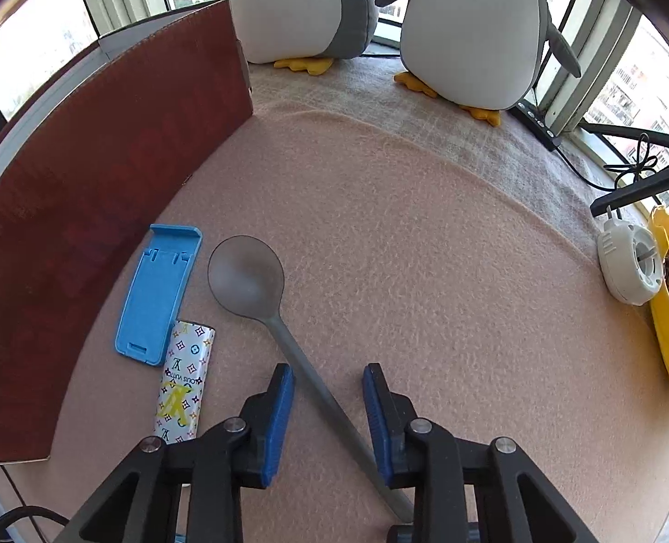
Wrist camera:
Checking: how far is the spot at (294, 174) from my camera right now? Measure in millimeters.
168

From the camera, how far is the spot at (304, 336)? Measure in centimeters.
13.0

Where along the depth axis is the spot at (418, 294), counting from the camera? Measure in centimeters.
14.0

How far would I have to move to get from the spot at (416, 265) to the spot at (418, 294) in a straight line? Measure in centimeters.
1.6

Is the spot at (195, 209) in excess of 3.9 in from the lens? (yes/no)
yes

